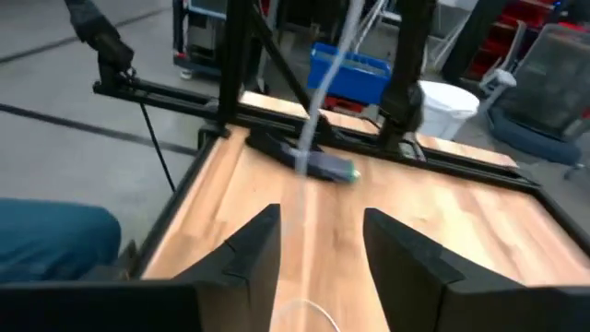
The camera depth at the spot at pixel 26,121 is 64.6 inches.
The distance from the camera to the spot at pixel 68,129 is 65.6 inches.
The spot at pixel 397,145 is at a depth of 25.8 inches.
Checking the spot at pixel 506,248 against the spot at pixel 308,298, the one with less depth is the spot at pixel 308,298.
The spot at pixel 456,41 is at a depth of 161.3 inches.
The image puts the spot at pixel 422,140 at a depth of 30.8 inches.
